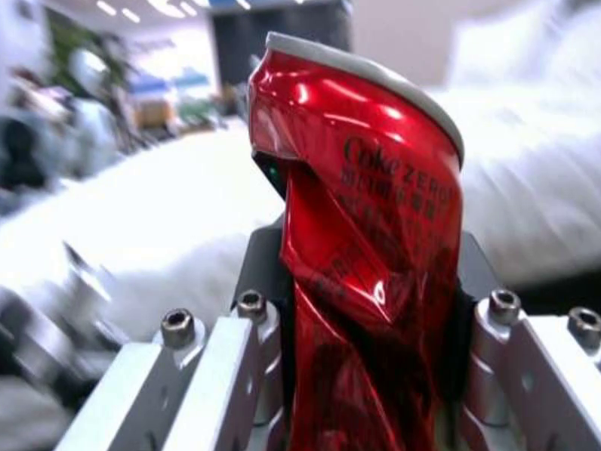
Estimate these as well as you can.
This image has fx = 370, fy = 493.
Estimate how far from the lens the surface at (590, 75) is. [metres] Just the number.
1.06
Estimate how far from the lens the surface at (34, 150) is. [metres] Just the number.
2.57
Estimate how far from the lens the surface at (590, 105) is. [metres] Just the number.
0.78
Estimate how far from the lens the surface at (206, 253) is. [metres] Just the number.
0.60
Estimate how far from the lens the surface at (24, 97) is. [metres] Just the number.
2.67
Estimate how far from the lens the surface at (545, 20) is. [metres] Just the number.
1.34
